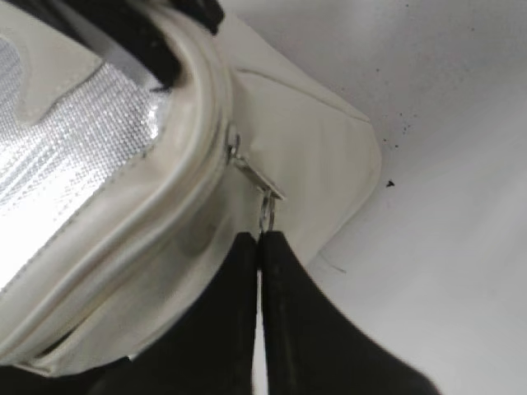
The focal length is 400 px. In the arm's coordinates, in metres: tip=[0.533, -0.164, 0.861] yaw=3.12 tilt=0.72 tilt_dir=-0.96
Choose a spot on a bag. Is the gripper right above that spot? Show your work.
Bag: pixel (137, 160)
Spot straight below the gripper: (341, 254)
Offset right in the picture: about -0.024 m
Offset up in the picture: about 0.030 m
Picture right, in the arm's axes = (cos(yaw), sin(yaw)) = (cos(3.12), sin(3.12)) = (-1.000, 0.022)
Picture up, in the arm's axes = (-sin(yaw), cos(yaw)) = (-0.022, -1.000)
Move = offset right * picture right + offset up * picture up = -0.024 * (-1.000, 0.022) + 0.030 * (-0.022, -1.000) = (0.023, -0.031) m
Target = tip + move = (0.533, -0.164) + (0.023, -0.031) = (0.556, -0.195) m
Length of the move = sqrt(0.023^2 + (-0.031)^2) = 0.039 m
Lined up (within 0.02 m)? 0.039 >= 0.02, so no
